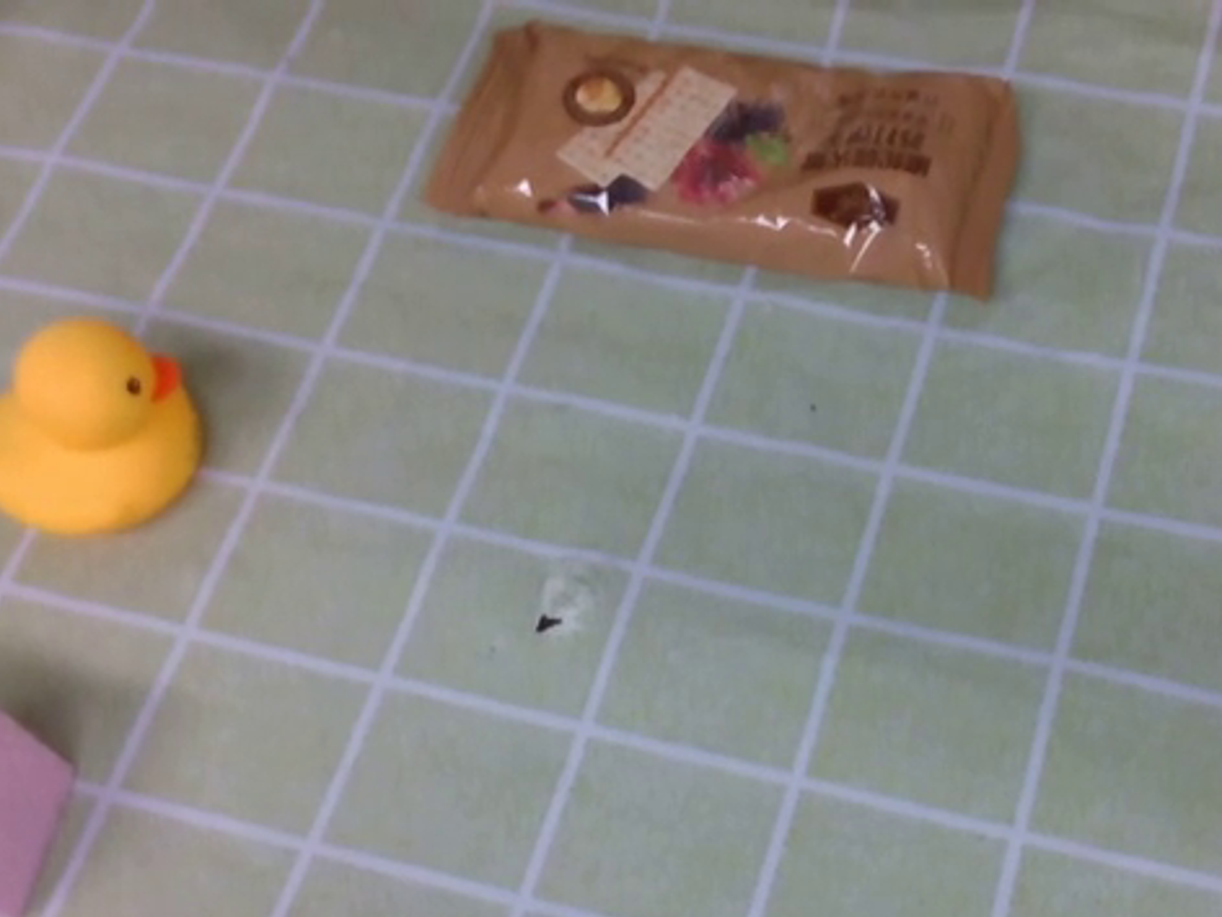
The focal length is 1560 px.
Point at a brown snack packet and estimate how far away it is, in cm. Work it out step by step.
Pixel: (731, 156)
Edges: (455, 122), (1007, 190)
Span in pixels = sqrt((1007 - 455)**2 + (190 - 122)**2) = 556 px
Real span ~ 14.0 cm
Distance = focal length * real span / span in pixels = 1560 * 14.0 / 556 = 39.3 cm
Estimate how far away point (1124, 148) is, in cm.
39.7
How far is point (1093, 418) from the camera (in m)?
0.364
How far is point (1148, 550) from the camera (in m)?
0.349
